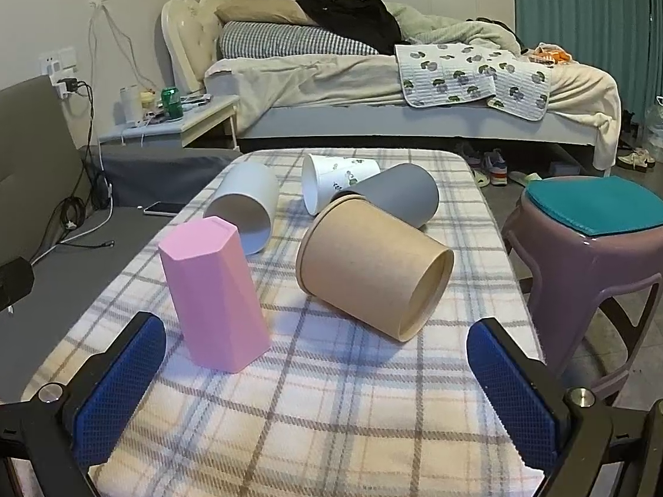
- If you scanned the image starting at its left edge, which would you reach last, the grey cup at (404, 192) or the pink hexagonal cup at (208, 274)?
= the grey cup
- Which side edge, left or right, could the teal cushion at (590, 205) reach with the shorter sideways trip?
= right
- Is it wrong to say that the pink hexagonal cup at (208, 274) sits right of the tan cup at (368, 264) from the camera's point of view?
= yes
